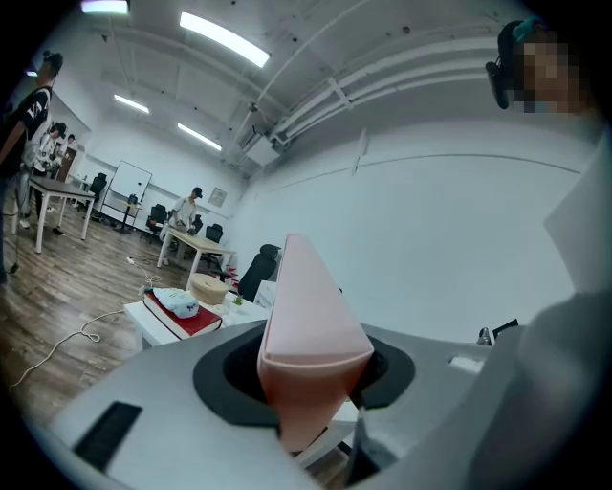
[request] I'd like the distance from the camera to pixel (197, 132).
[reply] 2.47 metres
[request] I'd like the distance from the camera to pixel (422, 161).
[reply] 0.82 metres
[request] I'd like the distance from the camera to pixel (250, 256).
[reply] 2.42 metres
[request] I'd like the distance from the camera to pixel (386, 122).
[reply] 1.23 metres
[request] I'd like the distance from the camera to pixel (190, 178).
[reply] 3.63 metres
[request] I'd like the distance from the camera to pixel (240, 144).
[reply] 2.78 metres
